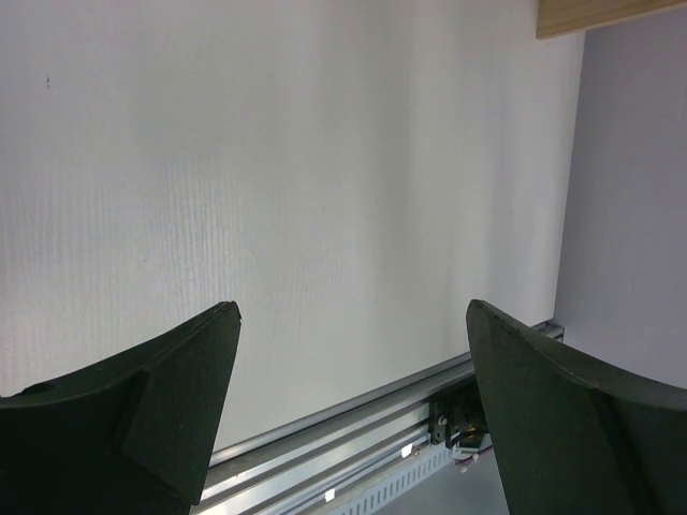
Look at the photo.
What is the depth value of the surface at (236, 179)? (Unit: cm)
It's 32.5 cm away.
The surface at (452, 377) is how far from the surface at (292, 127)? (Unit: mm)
roughly 393 mm
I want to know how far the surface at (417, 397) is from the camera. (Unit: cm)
The surface at (417, 397) sits about 52.4 cm away.
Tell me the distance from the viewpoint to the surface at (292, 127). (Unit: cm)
The camera is 35.1 cm from the surface at (292, 127).
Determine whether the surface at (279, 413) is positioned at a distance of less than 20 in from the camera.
yes
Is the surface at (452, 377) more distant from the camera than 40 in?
no
